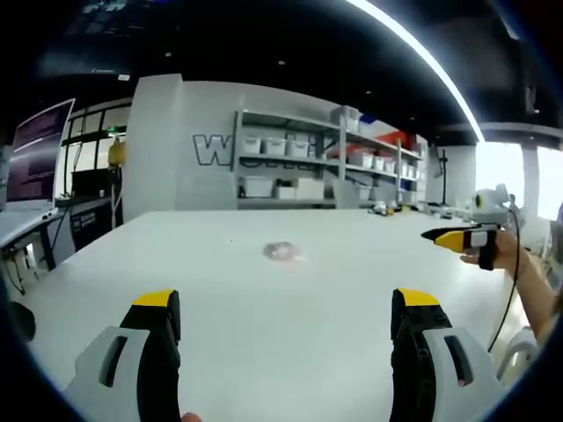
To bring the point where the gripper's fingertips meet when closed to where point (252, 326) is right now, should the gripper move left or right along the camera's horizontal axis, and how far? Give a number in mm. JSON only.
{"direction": "left", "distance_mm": 40}

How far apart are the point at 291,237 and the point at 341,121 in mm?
2592

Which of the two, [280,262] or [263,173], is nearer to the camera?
[280,262]

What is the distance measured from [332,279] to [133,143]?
285.9 cm

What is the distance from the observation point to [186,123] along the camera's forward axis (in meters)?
2.273

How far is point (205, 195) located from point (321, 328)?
4.081 ft

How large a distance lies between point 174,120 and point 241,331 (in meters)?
2.846

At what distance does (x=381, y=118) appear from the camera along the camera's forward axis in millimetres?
3623

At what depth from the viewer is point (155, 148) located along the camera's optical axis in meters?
2.030

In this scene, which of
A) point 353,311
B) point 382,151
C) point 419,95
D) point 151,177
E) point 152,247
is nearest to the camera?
point 353,311

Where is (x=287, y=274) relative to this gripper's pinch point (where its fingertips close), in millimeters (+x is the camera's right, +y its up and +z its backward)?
(7, -79, -244)

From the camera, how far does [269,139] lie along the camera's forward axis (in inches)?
93.26

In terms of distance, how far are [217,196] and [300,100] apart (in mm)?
2640

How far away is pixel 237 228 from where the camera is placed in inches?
28.52

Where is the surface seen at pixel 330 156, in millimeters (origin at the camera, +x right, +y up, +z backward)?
(823, 997, -3239)

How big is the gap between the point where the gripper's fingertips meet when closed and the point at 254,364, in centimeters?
11.7

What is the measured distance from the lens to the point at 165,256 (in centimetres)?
39.0

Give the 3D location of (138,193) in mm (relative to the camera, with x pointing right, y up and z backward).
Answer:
(-2065, 249, -2022)

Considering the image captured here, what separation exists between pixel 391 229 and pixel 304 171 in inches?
98.42

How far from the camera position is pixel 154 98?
5.943 ft

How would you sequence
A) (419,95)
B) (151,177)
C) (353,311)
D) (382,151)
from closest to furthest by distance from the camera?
(353,311)
(151,177)
(419,95)
(382,151)

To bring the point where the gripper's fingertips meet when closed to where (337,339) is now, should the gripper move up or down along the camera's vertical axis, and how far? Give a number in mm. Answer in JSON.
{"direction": "down", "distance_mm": 109}

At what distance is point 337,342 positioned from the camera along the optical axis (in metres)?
0.181

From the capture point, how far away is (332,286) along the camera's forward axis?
12.75 inches

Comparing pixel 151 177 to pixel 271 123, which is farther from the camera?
pixel 271 123

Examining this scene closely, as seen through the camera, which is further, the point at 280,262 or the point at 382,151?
the point at 382,151

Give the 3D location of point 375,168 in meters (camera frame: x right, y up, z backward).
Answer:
(1.557, 0.747, -2.906)
